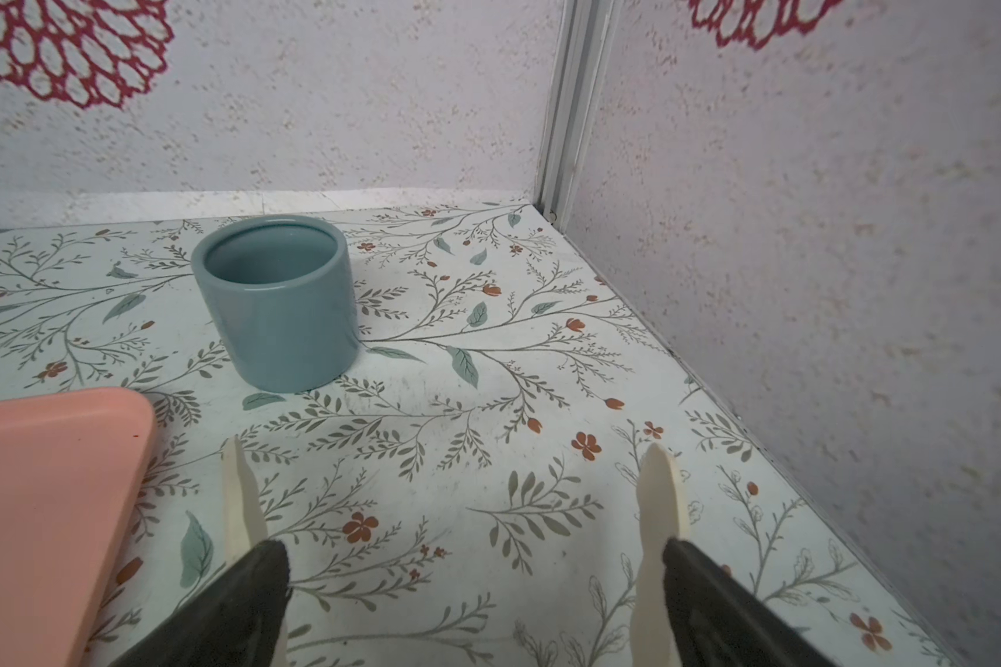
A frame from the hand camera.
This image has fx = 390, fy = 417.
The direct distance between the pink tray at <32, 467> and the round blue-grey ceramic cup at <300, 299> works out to 15 centimeters.
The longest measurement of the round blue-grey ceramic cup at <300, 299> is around 10 centimeters.
